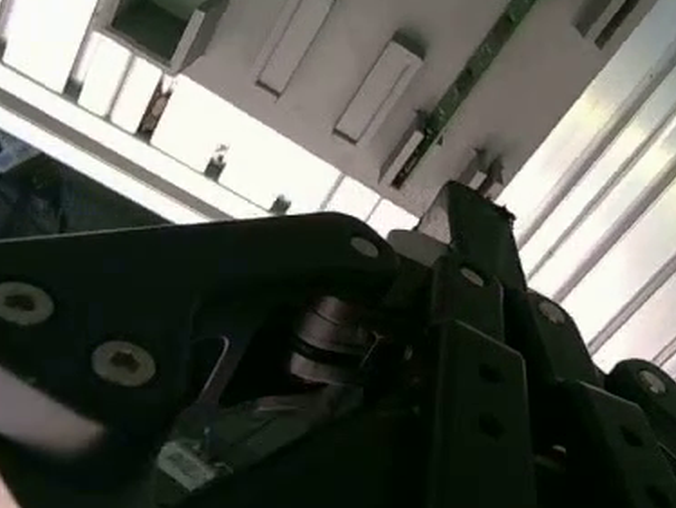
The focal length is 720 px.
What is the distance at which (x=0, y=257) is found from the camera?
8.1 centimetres

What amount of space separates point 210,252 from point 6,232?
4.837 ft

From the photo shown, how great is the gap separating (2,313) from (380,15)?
0.934ft

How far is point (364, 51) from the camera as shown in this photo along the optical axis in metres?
0.339

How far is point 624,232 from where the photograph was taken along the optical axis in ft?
1.230

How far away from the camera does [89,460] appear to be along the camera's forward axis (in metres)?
0.071

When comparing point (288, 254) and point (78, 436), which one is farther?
point (288, 254)

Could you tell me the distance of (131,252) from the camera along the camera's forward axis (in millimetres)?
91

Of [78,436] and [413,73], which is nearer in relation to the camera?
[78,436]

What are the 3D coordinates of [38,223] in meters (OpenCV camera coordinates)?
(-0.560, -0.057, 1.416)

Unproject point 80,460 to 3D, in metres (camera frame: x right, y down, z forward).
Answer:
(-0.024, 0.020, 0.071)

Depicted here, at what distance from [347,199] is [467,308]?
0.933 feet

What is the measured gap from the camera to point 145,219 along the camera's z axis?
1.387 meters

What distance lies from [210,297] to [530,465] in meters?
0.043

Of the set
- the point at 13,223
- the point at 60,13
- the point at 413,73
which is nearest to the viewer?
the point at 413,73

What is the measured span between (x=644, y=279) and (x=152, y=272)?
356mm

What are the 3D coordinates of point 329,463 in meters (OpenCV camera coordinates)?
(-0.001, 0.023, 0.077)

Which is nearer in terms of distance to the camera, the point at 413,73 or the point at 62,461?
the point at 62,461

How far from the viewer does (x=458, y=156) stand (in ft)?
1.177

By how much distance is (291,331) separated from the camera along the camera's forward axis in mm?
110

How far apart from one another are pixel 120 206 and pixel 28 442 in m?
1.370

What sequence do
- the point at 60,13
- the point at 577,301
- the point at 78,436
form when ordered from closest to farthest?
the point at 78,436 < the point at 60,13 < the point at 577,301

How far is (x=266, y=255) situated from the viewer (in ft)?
0.333
